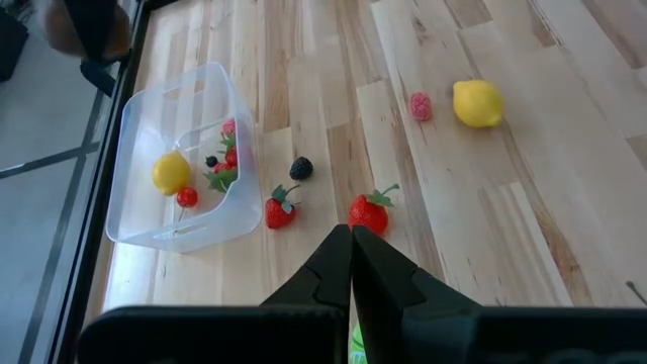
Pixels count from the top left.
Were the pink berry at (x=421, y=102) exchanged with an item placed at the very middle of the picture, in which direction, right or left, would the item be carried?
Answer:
Right
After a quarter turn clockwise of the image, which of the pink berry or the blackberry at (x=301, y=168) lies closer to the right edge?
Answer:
The pink berry
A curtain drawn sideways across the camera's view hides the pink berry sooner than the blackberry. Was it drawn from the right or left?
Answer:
Right
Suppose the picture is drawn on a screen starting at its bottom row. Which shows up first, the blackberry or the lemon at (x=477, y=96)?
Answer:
The blackberry
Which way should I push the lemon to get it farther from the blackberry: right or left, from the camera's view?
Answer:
Right
